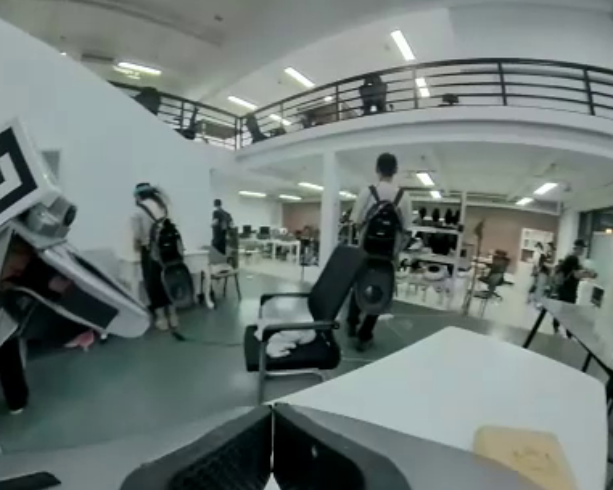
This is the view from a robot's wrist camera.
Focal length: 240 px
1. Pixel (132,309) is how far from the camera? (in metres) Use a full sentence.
The estimated depth of pixel (132,309) from the camera is 0.17 meters.
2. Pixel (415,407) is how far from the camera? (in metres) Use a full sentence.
The estimated depth of pixel (415,407) from the camera is 0.47 meters.
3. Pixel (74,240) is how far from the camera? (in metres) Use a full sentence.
The estimated depth of pixel (74,240) from the camera is 1.95 meters.
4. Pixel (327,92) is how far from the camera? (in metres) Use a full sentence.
The estimated depth of pixel (327,92) from the camera is 5.13 meters.
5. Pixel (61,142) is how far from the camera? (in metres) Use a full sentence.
The estimated depth of pixel (61,142) from the camera is 1.76 meters.
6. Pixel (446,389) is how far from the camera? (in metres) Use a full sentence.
The estimated depth of pixel (446,389) from the camera is 0.54 meters.
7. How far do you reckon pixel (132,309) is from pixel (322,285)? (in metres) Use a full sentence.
The direct distance between pixel (132,309) and pixel (322,285) works out to 1.45 meters.
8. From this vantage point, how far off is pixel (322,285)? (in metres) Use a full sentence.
The picture puts pixel (322,285) at a depth of 1.58 meters.
